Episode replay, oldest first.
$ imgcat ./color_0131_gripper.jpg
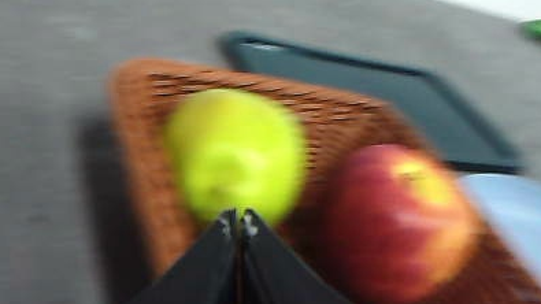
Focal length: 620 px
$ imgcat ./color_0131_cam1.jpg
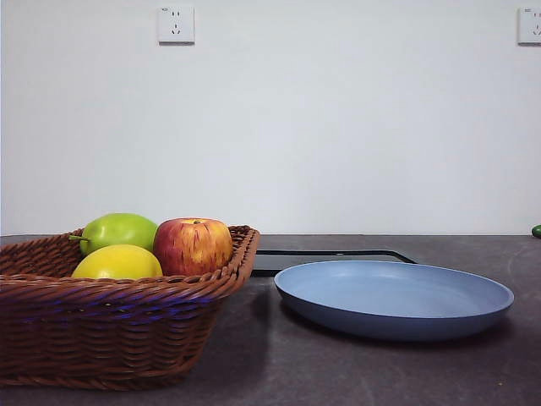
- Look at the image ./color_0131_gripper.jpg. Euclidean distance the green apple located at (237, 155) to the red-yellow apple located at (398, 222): 8 centimetres
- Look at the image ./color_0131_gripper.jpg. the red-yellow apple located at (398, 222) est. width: 7 centimetres
